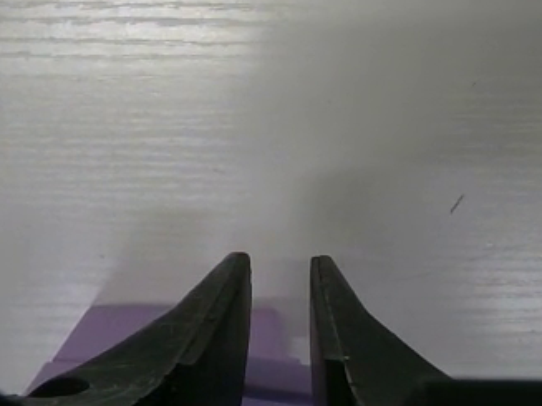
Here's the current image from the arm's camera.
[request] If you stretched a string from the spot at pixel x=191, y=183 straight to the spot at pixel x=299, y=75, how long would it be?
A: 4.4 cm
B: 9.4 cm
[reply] A
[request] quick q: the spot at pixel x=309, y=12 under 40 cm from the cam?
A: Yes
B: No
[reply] A
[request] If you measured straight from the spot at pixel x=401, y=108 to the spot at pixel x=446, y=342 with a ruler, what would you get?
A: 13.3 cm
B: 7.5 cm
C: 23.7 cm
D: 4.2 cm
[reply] B
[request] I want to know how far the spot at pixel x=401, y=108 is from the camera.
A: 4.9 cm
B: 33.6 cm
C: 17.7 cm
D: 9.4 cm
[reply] C
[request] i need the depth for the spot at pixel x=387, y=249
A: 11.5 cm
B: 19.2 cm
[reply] B
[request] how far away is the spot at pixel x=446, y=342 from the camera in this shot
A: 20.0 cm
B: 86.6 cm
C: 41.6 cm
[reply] A
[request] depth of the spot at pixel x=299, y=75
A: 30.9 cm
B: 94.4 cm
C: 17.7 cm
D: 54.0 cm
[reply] C
